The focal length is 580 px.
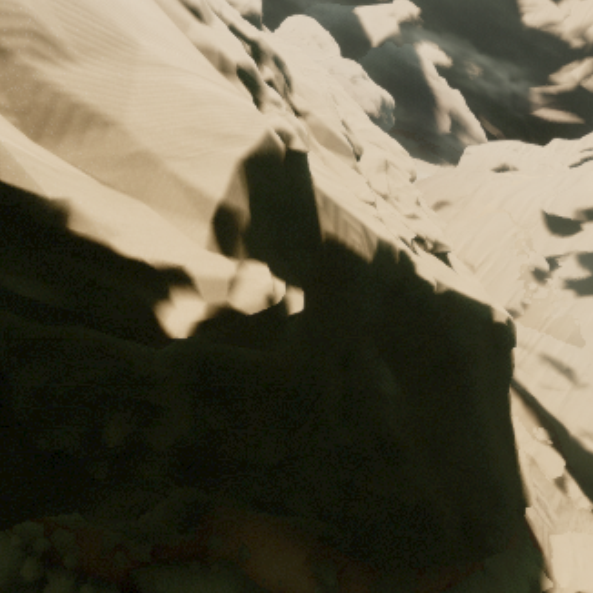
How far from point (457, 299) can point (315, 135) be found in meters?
5.92

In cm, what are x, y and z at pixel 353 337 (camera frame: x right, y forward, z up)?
(130, 1325, -98)

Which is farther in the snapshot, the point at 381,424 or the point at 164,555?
the point at 164,555

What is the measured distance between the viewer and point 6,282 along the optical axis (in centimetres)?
514

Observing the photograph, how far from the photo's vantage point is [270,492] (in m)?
13.8

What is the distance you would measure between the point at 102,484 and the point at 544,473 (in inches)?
1118

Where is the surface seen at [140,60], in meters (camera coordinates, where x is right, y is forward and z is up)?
(-2.08, 7.91, 3.10)

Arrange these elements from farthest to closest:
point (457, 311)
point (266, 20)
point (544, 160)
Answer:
point (266, 20), point (544, 160), point (457, 311)

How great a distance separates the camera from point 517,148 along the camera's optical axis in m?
57.6

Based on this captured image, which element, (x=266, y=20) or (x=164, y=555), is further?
(x=266, y=20)

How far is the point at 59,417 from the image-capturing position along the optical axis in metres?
7.79

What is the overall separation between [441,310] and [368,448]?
4.23 metres

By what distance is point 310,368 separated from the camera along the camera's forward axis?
12518 millimetres

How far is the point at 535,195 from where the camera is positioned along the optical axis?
44150 mm

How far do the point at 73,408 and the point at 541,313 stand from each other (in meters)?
34.5

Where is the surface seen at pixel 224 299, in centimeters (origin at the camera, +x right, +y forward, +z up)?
(-82, 662, -5)

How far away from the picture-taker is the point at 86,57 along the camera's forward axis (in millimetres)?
7141

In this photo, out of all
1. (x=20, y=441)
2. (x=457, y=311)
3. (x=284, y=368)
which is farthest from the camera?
(x=457, y=311)

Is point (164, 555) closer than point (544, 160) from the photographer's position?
Yes

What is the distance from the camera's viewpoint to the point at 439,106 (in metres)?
74.0

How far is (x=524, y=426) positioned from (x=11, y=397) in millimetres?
31760

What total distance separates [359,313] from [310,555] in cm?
990

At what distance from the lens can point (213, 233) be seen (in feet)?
23.7
